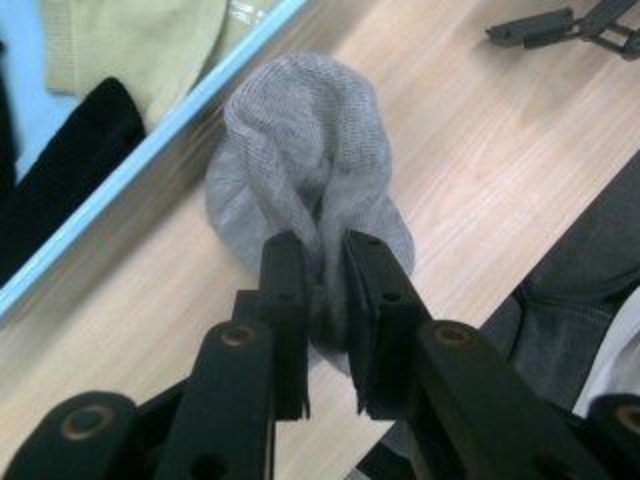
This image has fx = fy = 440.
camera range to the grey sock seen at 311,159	11.7 centimeters.
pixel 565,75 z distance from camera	27.4 centimeters.
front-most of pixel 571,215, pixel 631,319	Pixel 571,215.
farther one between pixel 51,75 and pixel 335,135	Pixel 51,75.
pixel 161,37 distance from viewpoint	20.0 centimeters.
